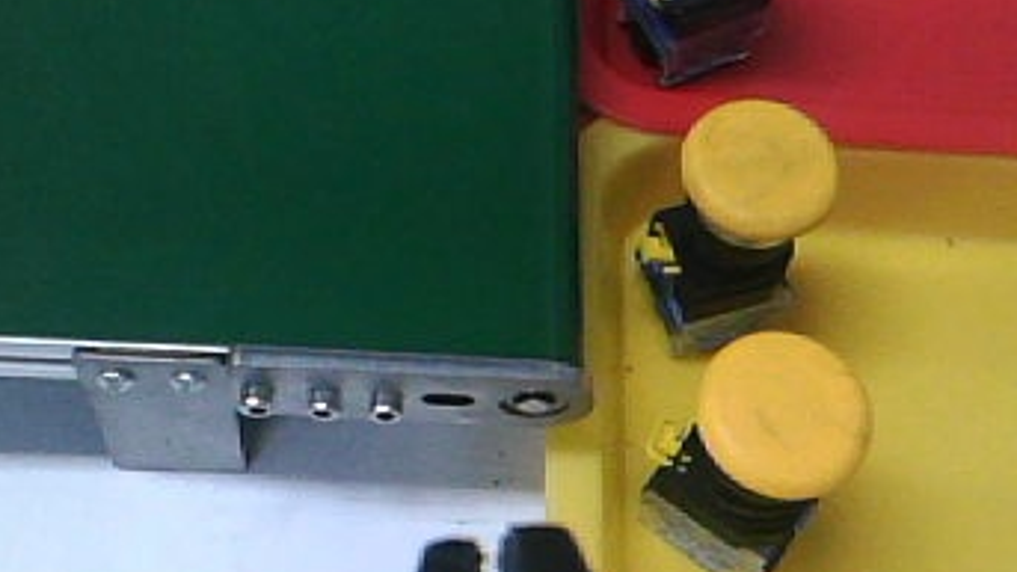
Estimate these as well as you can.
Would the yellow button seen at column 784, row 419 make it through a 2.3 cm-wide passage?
no

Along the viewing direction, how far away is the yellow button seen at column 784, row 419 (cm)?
31.0 cm

